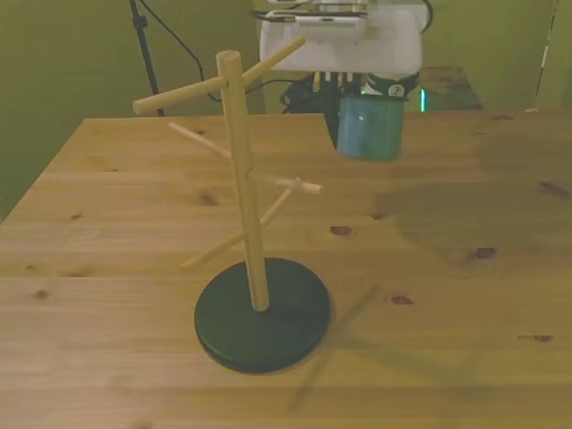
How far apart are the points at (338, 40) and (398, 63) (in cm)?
7.7
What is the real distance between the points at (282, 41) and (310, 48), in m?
0.037
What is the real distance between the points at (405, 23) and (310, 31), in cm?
11.5
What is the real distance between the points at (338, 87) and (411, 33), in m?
0.110
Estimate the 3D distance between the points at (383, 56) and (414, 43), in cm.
3.8
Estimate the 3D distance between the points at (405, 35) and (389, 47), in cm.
2.3
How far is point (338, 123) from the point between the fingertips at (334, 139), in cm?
2.7
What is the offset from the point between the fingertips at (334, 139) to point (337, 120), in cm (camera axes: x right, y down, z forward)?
0.3, -2.3, -1.9
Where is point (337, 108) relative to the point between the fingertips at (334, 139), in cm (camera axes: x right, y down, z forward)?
0.3, -3.8, -2.2
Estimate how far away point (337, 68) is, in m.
0.643
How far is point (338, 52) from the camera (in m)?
0.631
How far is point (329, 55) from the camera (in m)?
0.634
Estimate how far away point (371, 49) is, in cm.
61.9
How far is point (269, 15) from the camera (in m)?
0.636
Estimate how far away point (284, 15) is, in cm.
63.5
